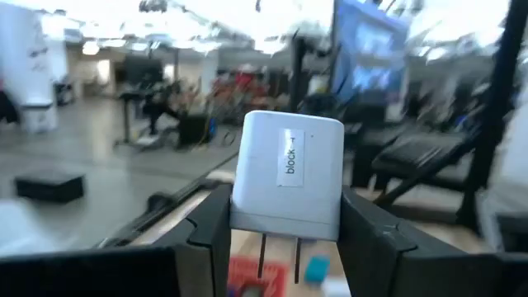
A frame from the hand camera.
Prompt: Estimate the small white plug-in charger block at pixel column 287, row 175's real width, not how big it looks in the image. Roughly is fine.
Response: 4 centimeters

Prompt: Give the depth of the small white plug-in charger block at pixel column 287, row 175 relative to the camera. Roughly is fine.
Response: 9 centimeters

